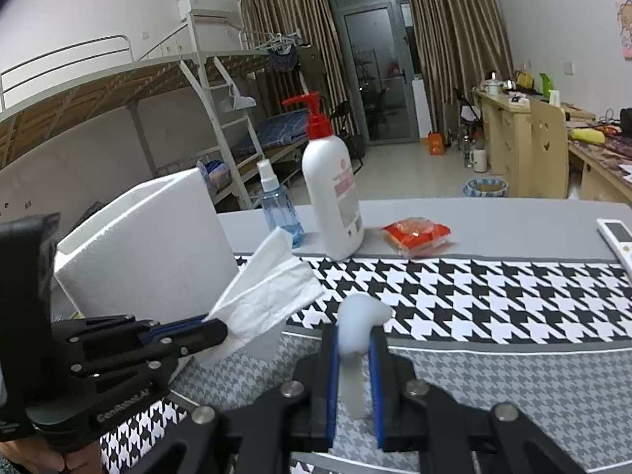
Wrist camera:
Horizontally in the image, the red-orange soft packet near (414, 236) is, relative to the white foam box near (155, 256), to the right.
toward the red-orange soft packet near (414, 236), the camera-relative depth direction for the white foam box near (155, 256): farther
